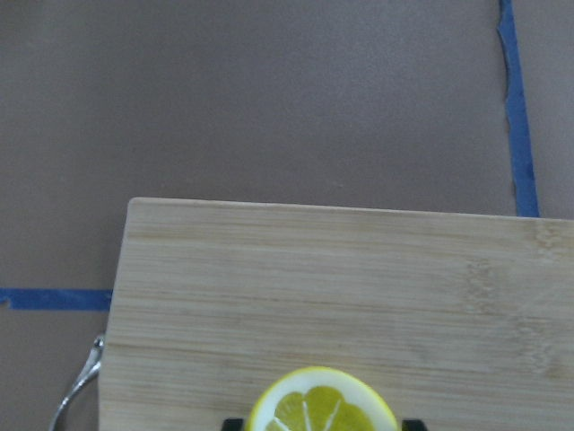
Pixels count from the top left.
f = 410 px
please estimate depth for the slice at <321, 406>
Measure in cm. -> 14.2cm
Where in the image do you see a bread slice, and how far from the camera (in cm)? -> I can't answer that: there isn't a bread slice in the photo.
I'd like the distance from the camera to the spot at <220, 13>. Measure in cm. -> 23.3cm
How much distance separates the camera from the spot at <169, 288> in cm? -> 18.0cm
